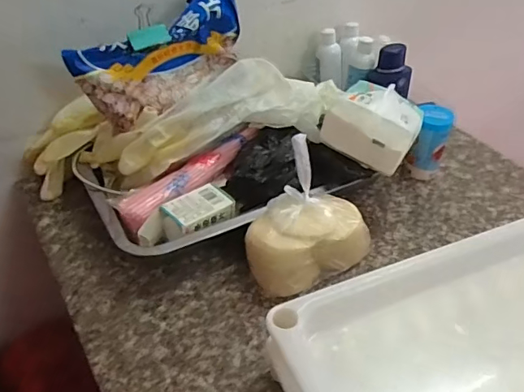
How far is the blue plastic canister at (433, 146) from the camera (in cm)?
63.7
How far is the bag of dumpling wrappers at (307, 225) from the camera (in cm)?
48.7
